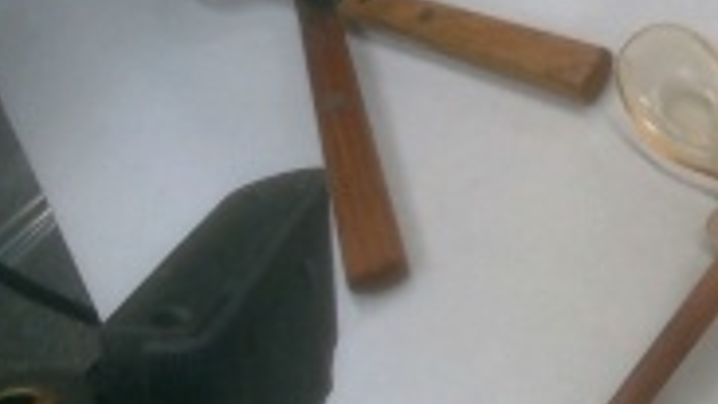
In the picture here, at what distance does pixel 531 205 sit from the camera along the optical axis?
21.8 centimetres

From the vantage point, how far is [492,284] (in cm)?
21.2

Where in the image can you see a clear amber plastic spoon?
(688,107)

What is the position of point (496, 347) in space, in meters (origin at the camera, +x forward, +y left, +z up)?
(0.203, -0.033, -0.035)

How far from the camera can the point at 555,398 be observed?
189 mm

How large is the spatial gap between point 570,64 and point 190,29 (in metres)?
0.160

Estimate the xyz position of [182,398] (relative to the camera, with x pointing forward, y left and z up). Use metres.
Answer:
(0.069, 0.013, -0.015)

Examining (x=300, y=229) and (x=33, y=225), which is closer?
(x=300, y=229)

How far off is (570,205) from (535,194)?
0.011 m

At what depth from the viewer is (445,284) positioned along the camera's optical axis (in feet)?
0.720

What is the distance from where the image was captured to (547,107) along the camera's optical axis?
232 millimetres

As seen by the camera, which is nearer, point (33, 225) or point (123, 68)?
point (123, 68)

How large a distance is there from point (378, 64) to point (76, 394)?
0.211 meters

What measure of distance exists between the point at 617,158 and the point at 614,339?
0.049 metres

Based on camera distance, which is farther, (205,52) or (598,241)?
(205,52)

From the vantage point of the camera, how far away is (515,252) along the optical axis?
21.3 cm

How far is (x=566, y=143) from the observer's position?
0.730ft

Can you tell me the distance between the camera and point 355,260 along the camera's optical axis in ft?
0.733
